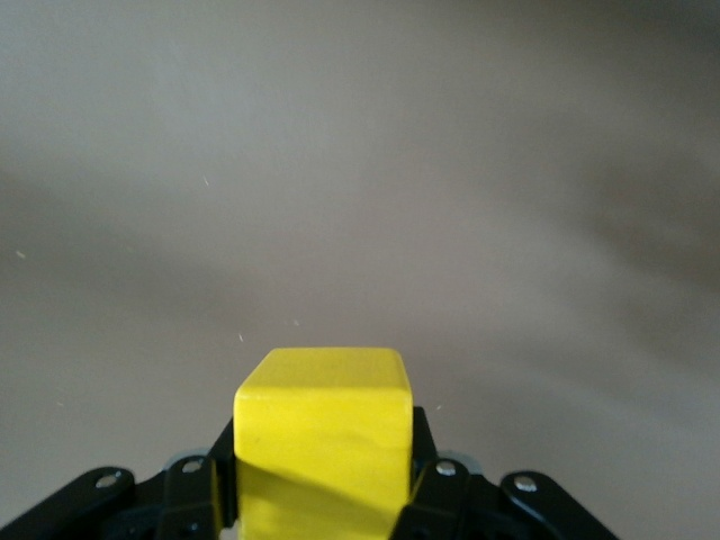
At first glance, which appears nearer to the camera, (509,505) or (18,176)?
(509,505)

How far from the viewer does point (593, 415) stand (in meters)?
0.388

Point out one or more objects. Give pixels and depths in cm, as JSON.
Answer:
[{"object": "block", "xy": [321, 434], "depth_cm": 12.1}]

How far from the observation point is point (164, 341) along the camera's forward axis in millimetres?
399

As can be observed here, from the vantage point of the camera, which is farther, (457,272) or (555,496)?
(457,272)

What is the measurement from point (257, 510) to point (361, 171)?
0.965 ft

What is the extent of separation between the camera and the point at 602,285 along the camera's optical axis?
0.373 metres

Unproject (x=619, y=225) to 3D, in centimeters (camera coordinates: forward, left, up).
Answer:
(36.6, -21.7, 3.9)

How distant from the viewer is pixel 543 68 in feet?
1.160

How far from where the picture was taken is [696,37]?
34.4cm

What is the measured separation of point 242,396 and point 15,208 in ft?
1.313

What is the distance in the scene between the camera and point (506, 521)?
0.102 m

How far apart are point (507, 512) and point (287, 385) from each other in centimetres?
6.6

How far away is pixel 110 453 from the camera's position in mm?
416

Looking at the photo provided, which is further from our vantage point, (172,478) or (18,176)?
(18,176)

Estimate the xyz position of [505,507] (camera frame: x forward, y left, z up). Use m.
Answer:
(0.106, -0.035, -0.058)

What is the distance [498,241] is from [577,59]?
16.0 cm

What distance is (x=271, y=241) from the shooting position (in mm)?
383
